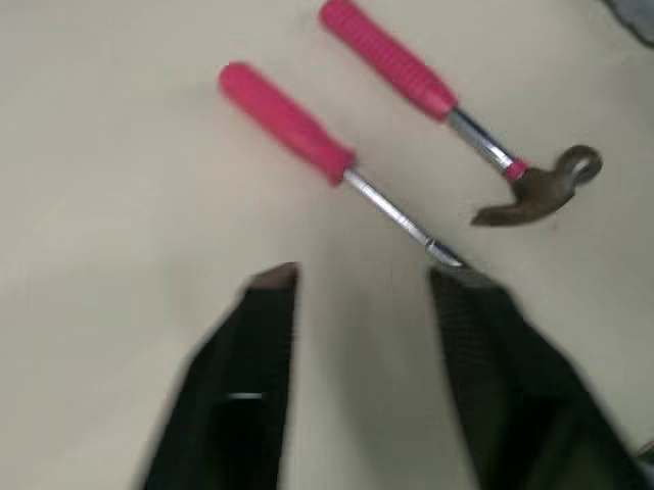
Q1. Along the viewing direction, how far away is the spot at x=278, y=305?
A1. Looks like 7.4 cm.

Q2. Where along the depth axis is the spot at x=312, y=130, counting from the camera?
A2. It's 19.9 cm away.

Q3. What distance separates the spot at x=312, y=130 from the spot at x=438, y=102?
A3. It's about 7.1 cm.

